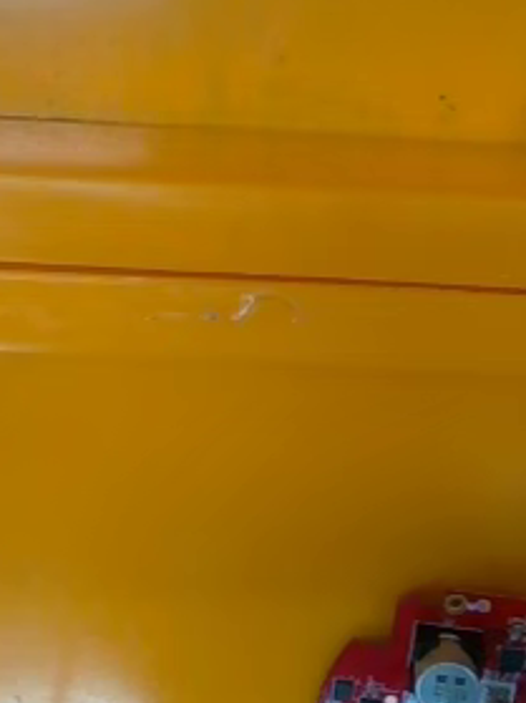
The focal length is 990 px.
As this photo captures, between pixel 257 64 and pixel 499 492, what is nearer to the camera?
pixel 257 64

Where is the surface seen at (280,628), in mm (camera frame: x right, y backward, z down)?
(5, -263, 74)

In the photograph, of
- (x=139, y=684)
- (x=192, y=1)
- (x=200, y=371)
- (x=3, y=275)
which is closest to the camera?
(x=3, y=275)

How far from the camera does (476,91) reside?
0.226 m

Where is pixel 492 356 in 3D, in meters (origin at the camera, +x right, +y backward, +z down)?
(0.040, -0.175, 0.001)

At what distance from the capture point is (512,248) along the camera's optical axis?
170 millimetres

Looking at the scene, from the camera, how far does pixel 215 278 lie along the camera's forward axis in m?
0.169

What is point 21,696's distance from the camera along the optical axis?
266 millimetres

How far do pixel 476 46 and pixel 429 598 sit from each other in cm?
13.8

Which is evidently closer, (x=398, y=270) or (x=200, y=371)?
(x=398, y=270)

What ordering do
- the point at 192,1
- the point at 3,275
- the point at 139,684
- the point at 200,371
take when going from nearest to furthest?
1. the point at 3,275
2. the point at 192,1
3. the point at 200,371
4. the point at 139,684

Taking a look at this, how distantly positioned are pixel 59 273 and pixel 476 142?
4.30 inches

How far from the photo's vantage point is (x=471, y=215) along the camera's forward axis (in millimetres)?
168

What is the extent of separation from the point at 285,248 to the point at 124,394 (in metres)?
0.088

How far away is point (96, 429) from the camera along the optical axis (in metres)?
0.245

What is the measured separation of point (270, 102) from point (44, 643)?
152 millimetres

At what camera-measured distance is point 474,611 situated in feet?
0.837

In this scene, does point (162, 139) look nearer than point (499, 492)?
Yes

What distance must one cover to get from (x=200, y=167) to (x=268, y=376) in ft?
0.224

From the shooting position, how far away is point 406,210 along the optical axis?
0.549 feet

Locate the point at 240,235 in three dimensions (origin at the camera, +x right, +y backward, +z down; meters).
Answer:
(-0.004, -0.167, -0.019)

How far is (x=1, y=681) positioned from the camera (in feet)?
0.869

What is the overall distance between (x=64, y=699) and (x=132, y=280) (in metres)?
0.149
